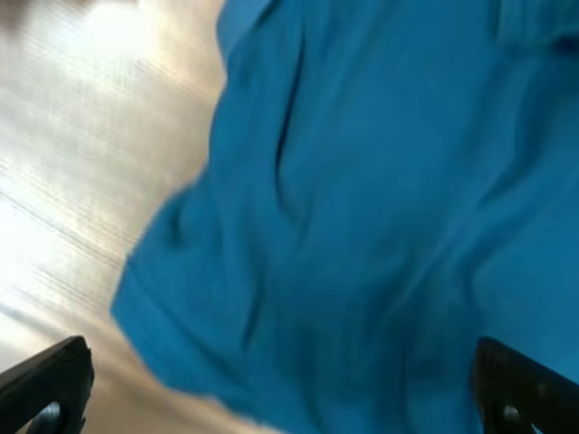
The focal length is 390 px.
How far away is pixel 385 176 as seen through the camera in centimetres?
33.5

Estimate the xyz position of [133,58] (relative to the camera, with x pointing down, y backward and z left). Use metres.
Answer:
(-0.121, -0.297, 0.120)

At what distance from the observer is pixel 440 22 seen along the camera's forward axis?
0.312 metres

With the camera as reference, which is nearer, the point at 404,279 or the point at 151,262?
the point at 151,262

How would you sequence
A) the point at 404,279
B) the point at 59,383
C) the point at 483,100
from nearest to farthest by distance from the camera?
the point at 59,383 < the point at 483,100 < the point at 404,279

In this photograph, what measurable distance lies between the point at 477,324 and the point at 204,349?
0.261 m

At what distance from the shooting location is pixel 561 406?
0.066 m

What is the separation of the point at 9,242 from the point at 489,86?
416 millimetres

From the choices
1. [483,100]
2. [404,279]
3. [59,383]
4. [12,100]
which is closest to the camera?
[59,383]

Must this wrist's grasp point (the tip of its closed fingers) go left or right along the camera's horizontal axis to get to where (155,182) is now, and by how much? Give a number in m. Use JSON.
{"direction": "left", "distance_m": 0.108}

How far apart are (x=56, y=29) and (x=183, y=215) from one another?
0.167m

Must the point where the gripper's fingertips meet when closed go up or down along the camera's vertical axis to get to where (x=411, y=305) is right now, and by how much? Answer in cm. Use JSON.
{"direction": "down", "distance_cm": 4.9}

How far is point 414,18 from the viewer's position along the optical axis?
0.308 meters

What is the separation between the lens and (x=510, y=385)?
0.261 feet

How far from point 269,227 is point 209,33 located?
0.160m

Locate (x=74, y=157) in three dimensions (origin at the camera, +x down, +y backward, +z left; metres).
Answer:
(-0.047, -0.307, 0.171)

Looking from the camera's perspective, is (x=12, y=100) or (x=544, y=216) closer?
(x=12, y=100)

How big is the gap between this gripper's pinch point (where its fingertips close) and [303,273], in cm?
25.0

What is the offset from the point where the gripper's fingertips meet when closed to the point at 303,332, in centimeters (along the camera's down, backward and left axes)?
(7.1, -26.2, -1.5)

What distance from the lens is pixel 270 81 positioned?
0.306 metres

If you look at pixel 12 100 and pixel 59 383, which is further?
pixel 12 100

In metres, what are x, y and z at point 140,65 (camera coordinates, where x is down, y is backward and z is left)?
(-0.116, -0.299, 0.115)

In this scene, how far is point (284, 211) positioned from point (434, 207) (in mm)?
133

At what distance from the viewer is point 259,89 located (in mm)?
307

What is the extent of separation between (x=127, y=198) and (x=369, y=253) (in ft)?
0.694

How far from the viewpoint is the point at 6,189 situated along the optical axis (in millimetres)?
306

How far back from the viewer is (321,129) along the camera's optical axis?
1.057 ft
